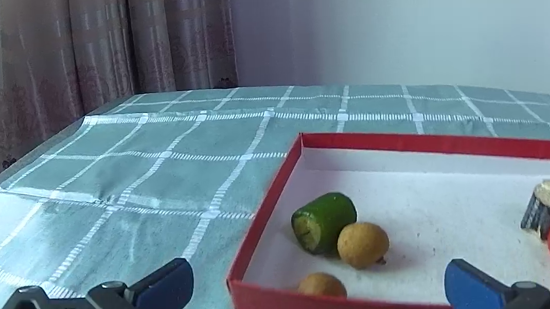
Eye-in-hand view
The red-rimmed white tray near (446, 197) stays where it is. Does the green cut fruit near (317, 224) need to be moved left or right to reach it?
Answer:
Right
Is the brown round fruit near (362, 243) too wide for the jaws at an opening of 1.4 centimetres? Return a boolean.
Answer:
True
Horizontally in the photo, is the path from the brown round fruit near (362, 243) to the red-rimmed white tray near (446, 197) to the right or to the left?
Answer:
Right
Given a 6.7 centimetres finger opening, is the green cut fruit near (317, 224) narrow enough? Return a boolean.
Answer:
True
